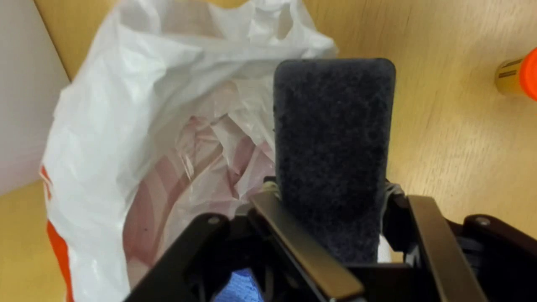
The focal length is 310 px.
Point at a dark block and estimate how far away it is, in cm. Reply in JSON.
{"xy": [335, 126], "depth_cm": 13.1}
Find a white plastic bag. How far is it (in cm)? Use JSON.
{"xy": [100, 117], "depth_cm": 17.0}
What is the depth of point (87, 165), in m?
0.178
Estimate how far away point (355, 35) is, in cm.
31.3
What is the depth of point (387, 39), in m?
0.309
